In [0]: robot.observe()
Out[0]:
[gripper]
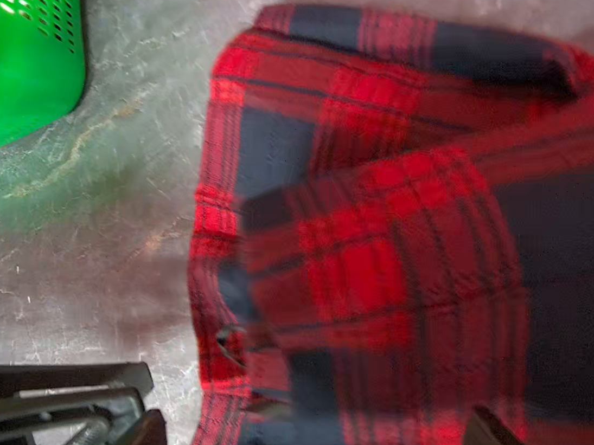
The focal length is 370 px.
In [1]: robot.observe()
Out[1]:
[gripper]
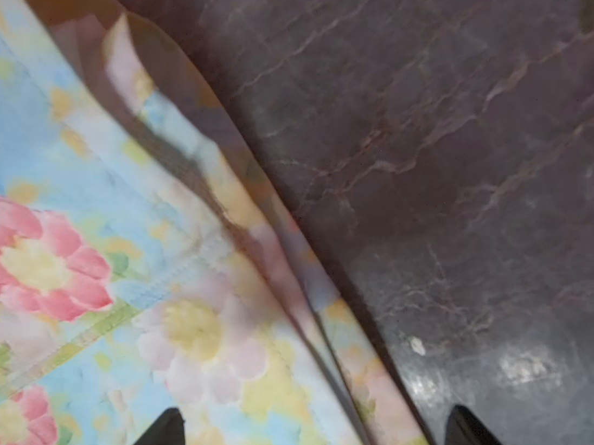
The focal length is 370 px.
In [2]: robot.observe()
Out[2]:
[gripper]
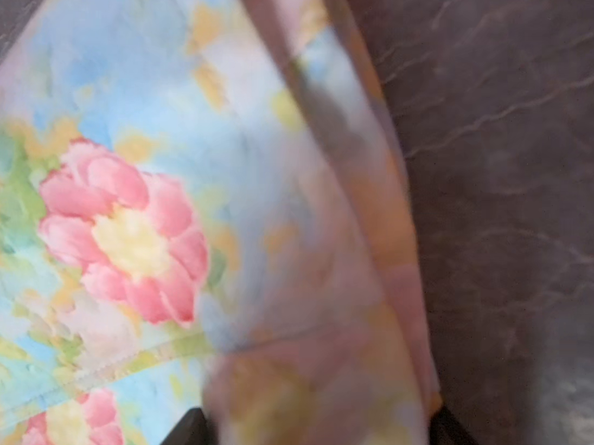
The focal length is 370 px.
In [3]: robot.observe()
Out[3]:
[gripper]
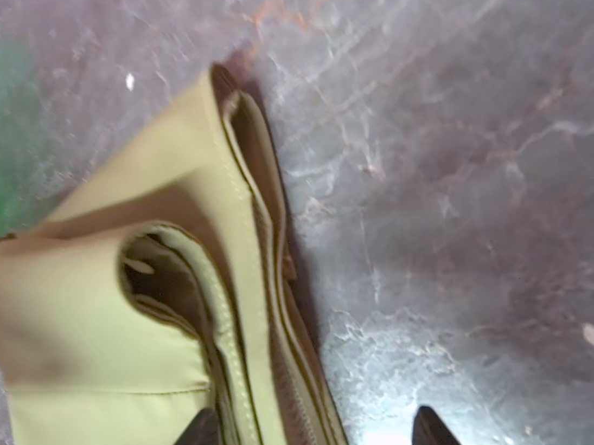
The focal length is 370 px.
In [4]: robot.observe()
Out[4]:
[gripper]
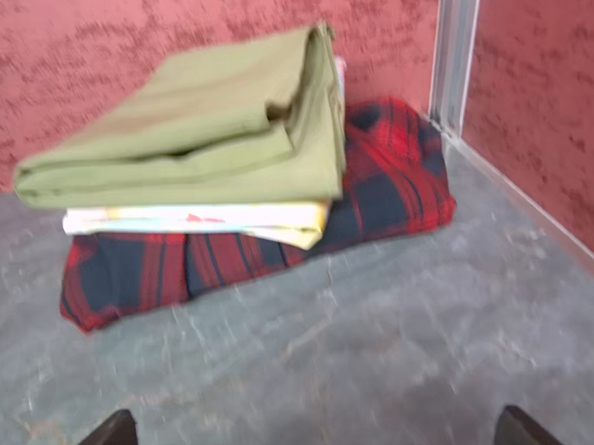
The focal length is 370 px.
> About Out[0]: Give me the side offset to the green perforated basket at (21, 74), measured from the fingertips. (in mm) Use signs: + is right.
-189
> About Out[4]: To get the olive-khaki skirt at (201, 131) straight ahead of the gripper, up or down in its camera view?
up
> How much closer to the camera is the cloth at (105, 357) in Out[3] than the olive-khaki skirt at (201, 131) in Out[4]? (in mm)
60
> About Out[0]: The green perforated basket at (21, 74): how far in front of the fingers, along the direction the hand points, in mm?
199
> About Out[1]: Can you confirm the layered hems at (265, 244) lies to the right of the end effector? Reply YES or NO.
NO.
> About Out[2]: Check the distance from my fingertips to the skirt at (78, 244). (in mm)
78
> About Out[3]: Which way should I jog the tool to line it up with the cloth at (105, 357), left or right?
left
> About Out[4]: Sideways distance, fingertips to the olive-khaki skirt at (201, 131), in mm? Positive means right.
-63
